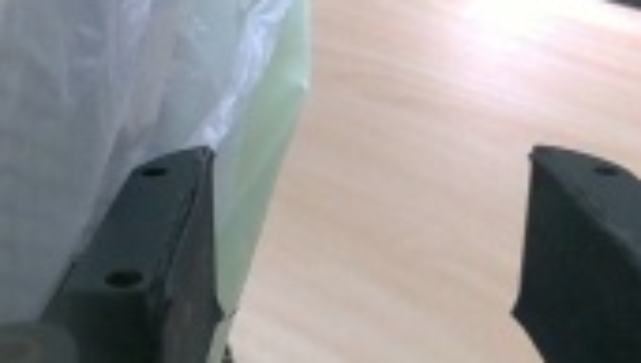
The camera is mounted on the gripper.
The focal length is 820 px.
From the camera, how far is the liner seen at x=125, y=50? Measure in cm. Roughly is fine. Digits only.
11
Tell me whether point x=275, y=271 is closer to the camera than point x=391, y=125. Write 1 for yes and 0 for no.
1
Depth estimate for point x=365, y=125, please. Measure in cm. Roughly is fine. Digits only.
36
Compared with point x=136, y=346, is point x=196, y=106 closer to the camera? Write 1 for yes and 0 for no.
0
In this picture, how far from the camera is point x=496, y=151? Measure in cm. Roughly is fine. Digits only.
34
